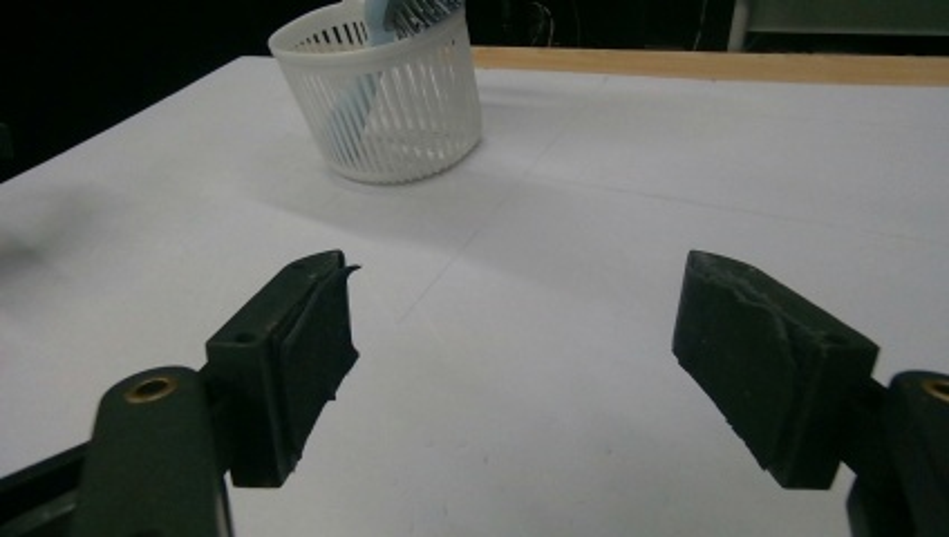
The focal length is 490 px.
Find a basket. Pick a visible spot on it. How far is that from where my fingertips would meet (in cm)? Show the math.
Where the fingertips would meet: at (511, 305), depth ≈ 11.2 cm
Basket: at (386, 95), depth ≈ 28.3 cm
Ahead = object depth − fingertip depth = 28.3 − 11.2 = 17.1 cm
Right of the fingertips ≈ -5.9 cm
Down from the fingertips ≈ -11.0 cm
Straight-line distance = √(ahead² + right² + down²) = √(17.1² + (-5.9)² + (-11.0)²) = 21.2 cm
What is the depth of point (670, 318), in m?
0.211
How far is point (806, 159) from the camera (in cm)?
27.2
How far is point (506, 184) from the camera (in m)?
0.308
